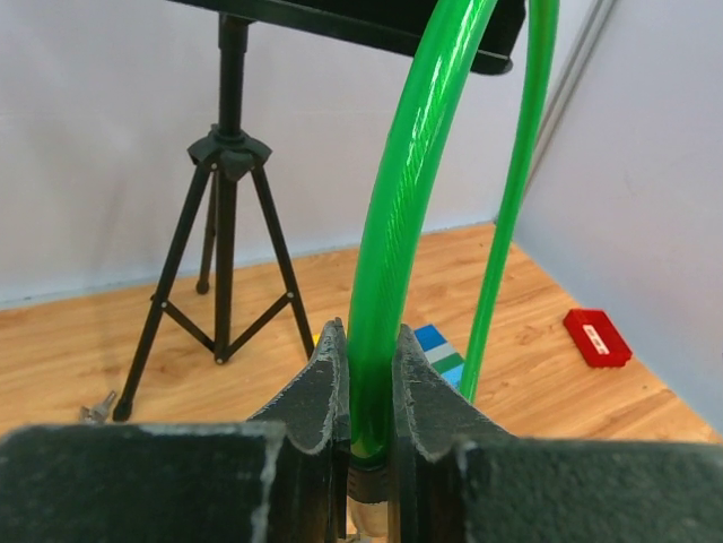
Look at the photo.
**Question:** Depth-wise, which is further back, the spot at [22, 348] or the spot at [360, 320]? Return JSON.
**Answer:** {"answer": "spot at [22, 348]"}

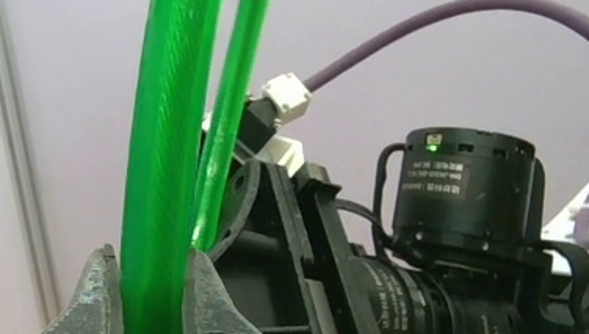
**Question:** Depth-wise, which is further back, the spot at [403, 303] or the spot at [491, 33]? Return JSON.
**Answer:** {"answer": "spot at [491, 33]"}

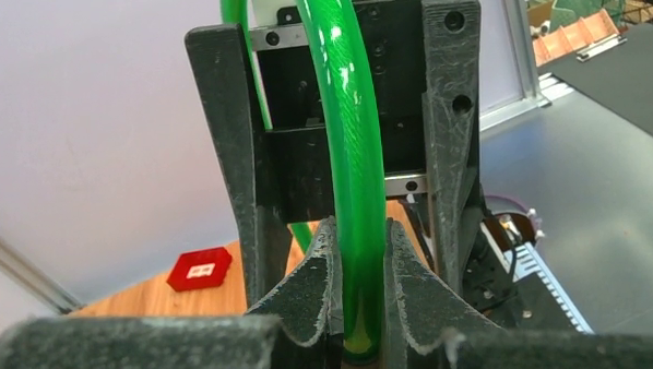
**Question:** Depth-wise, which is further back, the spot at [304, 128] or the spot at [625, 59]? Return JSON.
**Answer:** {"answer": "spot at [625, 59]"}

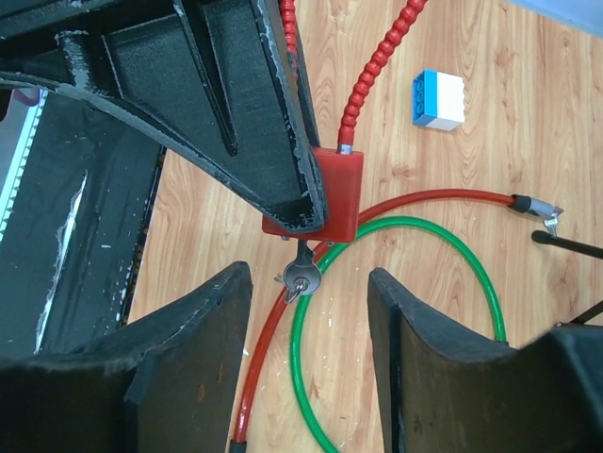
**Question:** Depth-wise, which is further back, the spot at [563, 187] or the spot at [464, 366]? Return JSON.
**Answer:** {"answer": "spot at [563, 187]"}

